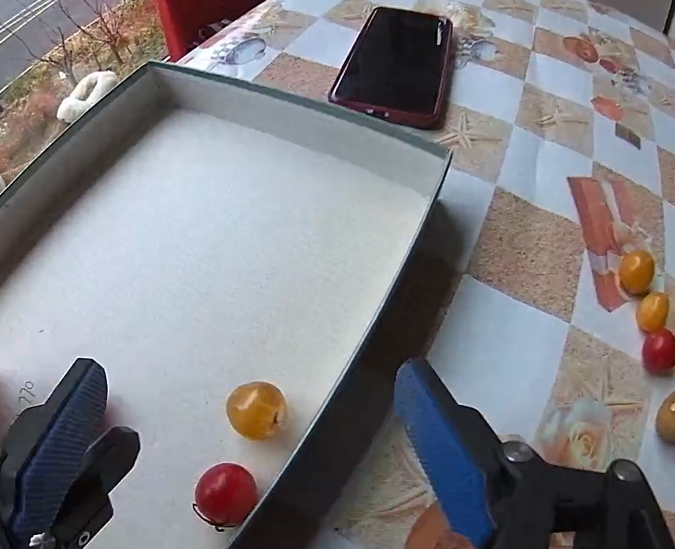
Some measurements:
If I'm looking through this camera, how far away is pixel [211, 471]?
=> ~14.1cm.
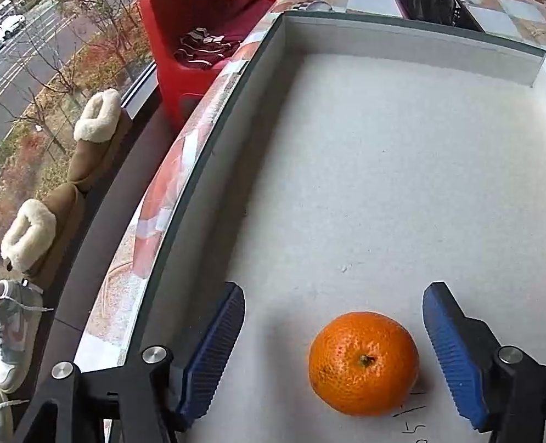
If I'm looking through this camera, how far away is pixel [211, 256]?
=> ~15.9cm.
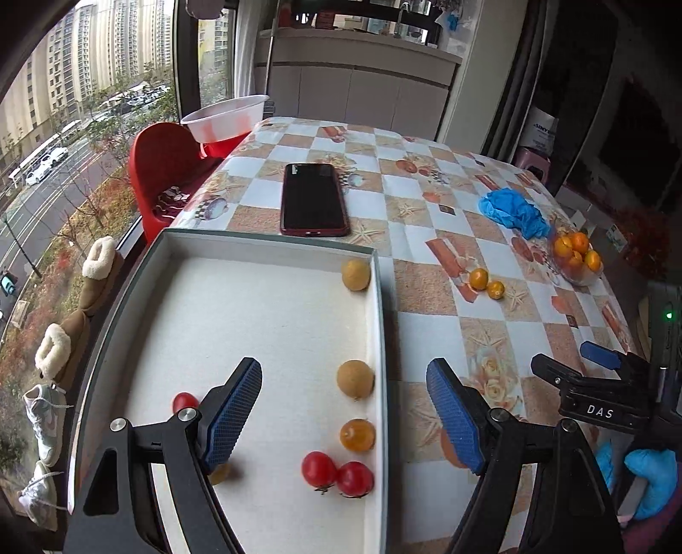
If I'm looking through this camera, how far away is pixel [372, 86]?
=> ~116.0cm.
